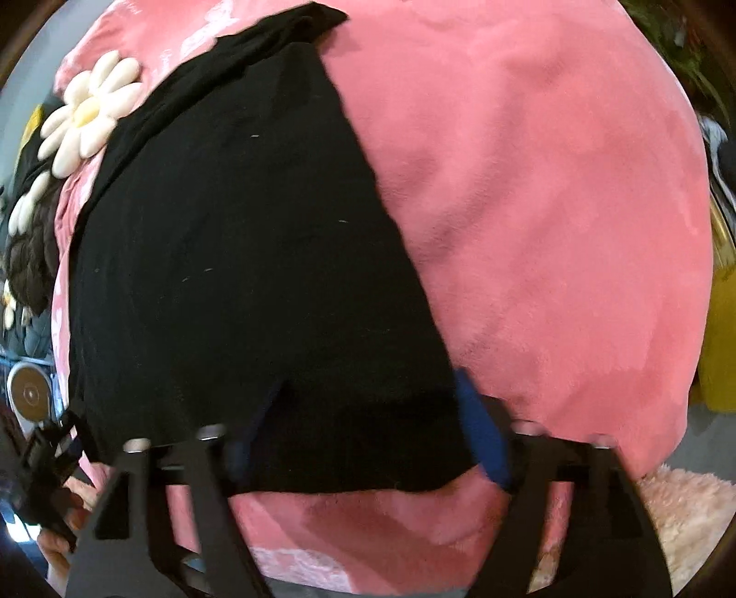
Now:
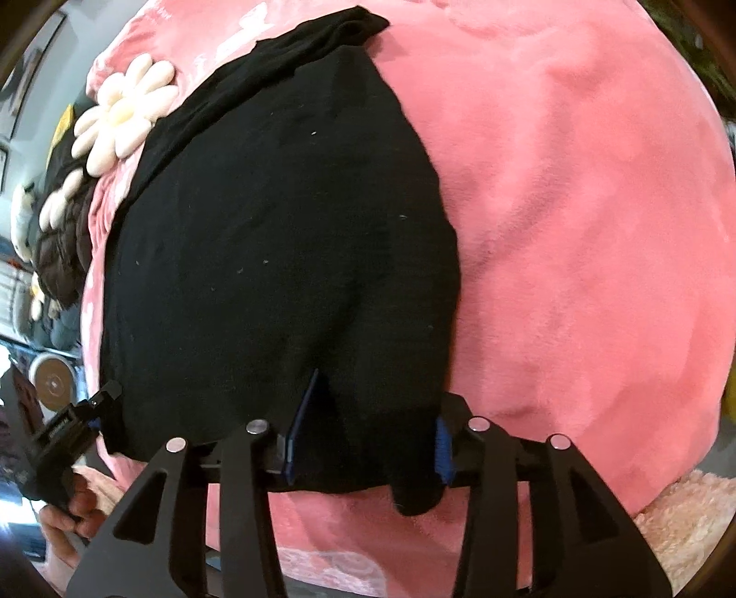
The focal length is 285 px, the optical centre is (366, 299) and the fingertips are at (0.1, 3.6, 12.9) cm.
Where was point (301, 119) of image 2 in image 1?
[244, 121]
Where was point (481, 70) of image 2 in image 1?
[433, 64]
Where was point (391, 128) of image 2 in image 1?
[329, 128]
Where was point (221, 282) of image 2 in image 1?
[170, 290]
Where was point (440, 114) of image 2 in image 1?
[383, 111]
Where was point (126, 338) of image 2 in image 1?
[90, 348]
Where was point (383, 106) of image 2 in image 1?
[324, 106]
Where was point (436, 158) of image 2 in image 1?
[373, 157]
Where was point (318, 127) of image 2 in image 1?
[259, 130]
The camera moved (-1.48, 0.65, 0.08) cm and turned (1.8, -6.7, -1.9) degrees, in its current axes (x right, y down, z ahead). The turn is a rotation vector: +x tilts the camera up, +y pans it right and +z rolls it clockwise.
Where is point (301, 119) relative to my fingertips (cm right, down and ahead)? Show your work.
Match in image 1: (244, 121)
Lens distortion: too large to triangulate
Depth by eye ~ 16.0 cm
Right of the camera ~ -4.4 cm
Down from the camera ~ -12.1 cm
Offset = (right, down, depth) - fingertips = (-4.4, -12.1, 16.0) - (0.1, 3.6, 12.9) = (-4.5, -15.7, 3.1) cm
Between the fingers? no
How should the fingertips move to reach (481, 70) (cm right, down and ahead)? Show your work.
Match in image 1: (433, 64)
Lens distortion: too large to triangulate
Depth by eye ~ 15.2 cm
Right of the camera ~ 8.9 cm
Down from the camera ~ -17.7 cm
Offset = (right, down, depth) - fingertips = (8.9, -17.7, 15.2) - (0.1, 3.6, 12.9) = (8.8, -21.3, 2.3) cm
Between the fingers? no
